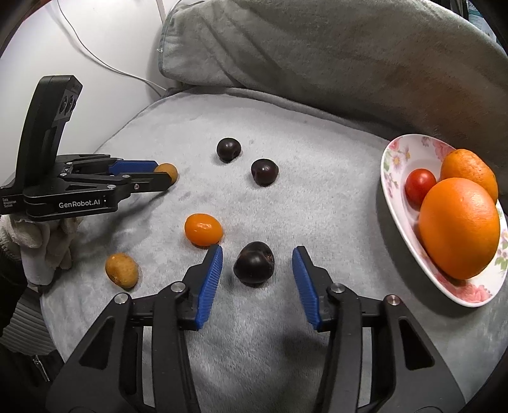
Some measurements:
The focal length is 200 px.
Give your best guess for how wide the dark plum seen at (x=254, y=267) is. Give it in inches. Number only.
1.1
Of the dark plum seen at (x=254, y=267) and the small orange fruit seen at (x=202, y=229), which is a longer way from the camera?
small orange fruit
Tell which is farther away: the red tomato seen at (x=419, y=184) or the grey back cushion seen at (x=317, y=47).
grey back cushion
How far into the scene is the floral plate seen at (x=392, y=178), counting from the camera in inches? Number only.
5.0
